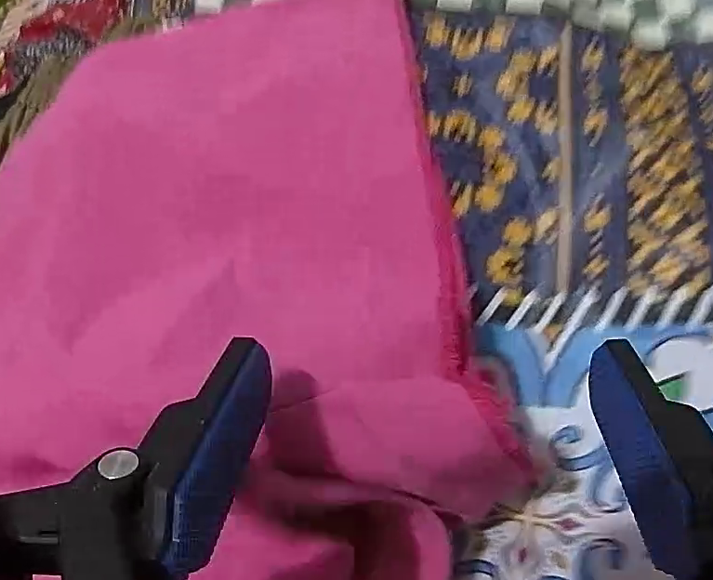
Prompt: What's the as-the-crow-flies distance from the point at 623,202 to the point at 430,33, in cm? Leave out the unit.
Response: 10.4

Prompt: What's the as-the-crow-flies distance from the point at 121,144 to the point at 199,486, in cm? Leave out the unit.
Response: 17.6

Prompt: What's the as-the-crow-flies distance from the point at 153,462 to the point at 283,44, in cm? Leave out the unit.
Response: 18.5

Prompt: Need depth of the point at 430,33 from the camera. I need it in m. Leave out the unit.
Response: 0.216

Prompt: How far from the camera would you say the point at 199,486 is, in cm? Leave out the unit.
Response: 8.2

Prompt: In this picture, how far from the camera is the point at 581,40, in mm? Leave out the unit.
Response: 203

